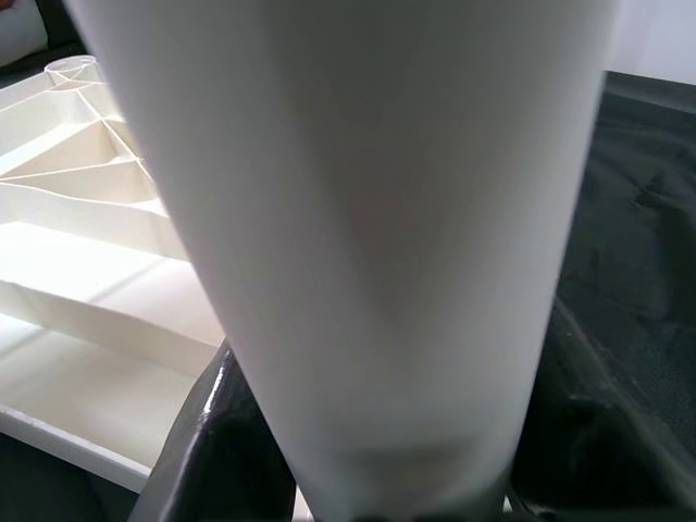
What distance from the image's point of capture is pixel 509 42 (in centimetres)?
3.8

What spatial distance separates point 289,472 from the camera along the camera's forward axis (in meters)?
0.065

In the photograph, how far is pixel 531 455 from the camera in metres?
0.061

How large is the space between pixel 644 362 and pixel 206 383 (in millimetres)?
267

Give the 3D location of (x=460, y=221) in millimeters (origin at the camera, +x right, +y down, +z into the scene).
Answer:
(12, -4, 47)

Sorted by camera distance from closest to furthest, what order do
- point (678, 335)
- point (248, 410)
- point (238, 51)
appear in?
point (238, 51) → point (248, 410) → point (678, 335)

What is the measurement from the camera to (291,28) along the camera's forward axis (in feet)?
0.119

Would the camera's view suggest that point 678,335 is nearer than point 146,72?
No

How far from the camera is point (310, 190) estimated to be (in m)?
0.045

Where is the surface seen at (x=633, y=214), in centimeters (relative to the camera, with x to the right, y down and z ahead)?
(22.7, -3.3, 34.5)

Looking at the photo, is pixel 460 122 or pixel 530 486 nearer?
pixel 460 122

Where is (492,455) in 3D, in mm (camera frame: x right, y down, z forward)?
(19, 26, 57)

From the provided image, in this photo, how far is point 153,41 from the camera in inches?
1.59

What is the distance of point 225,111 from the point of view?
0.138 ft

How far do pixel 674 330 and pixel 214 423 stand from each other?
29.9 centimetres

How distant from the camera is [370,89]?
3.9cm

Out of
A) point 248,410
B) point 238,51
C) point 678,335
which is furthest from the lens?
point 678,335

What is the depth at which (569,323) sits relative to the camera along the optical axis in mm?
65

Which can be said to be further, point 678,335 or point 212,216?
point 678,335

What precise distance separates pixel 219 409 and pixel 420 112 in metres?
0.046

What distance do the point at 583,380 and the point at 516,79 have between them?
4.0 centimetres

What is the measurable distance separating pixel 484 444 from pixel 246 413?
31mm
